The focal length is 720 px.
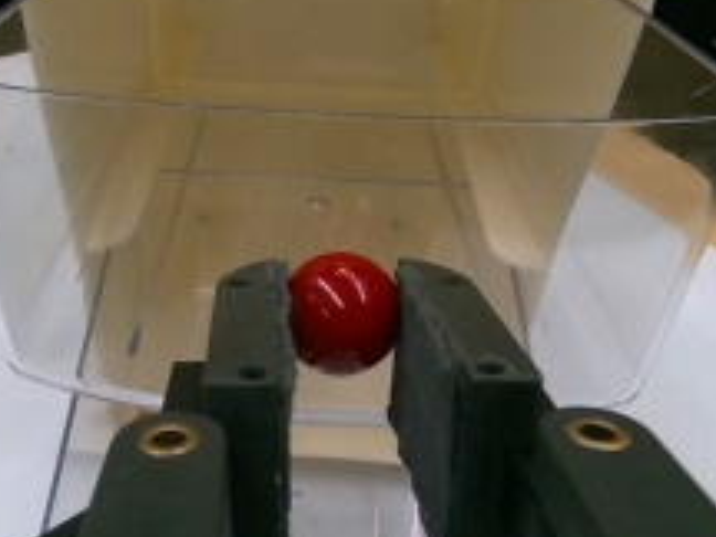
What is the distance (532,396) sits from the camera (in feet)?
0.252

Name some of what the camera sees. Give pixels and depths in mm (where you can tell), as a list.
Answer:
- red ball knob (343, 316): 102 mm
- clear drawer (74, 203)

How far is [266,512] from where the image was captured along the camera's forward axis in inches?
2.99

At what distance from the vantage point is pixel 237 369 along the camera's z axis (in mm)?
75

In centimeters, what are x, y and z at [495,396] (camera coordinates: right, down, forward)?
(1.4, 1.3, 7.6)

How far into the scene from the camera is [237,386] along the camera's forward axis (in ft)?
0.239

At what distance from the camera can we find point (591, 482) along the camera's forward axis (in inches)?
2.60

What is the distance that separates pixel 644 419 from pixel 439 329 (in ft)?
0.793

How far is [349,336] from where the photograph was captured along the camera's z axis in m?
0.103

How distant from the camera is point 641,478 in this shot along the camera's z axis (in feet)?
0.219

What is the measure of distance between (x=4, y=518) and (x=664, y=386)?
0.262 metres

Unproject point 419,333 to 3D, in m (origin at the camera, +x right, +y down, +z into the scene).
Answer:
(0.007, 0.008, 0.092)

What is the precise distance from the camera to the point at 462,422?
78mm

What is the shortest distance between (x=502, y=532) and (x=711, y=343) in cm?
29.3
